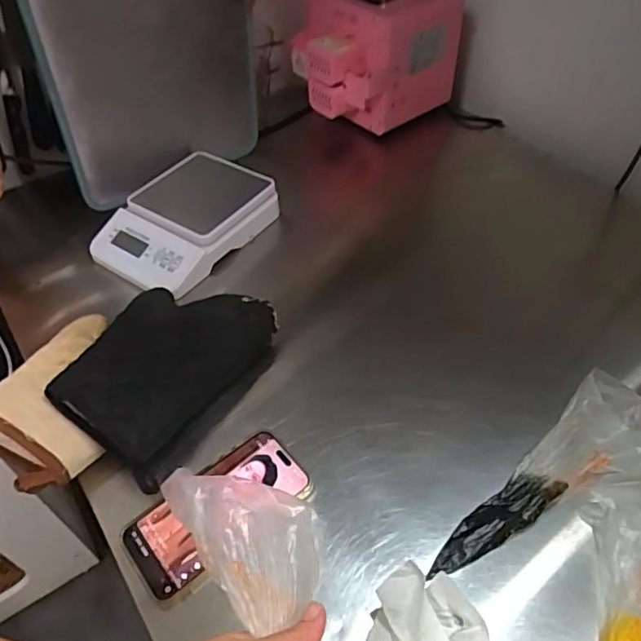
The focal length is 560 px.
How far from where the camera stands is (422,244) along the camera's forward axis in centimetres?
102.0

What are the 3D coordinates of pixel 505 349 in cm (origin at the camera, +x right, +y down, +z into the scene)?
(35.9, 5.6, 108.2)

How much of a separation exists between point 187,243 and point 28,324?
473 millimetres

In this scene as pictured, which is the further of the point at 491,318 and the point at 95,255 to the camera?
the point at 491,318

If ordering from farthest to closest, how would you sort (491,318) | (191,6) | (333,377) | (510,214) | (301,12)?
(333,377) > (491,318) > (510,214) > (301,12) > (191,6)

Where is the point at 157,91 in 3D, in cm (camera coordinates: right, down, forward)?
(-22.1, -31.1, 75.6)

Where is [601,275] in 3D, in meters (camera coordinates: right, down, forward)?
(0.473, -0.076, 0.937)

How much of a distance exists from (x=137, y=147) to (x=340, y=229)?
1.275 feet

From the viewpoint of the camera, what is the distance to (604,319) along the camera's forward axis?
976 millimetres

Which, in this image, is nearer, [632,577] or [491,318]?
[632,577]

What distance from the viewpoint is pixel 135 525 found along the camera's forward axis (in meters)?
0.481

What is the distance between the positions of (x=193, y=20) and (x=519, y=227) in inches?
23.42

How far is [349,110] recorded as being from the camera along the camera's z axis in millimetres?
865

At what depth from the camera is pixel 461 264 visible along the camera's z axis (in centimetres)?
102.3

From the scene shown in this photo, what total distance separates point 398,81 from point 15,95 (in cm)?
56.5

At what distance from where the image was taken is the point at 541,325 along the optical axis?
1.031 m

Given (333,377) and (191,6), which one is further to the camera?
(333,377)

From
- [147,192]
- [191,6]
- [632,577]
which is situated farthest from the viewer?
[147,192]

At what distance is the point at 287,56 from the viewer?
2.878 ft

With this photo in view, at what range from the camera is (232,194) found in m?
0.719

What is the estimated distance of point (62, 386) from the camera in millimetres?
521

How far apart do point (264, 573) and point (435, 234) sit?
30.56 inches

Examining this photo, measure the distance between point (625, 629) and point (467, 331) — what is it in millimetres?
709
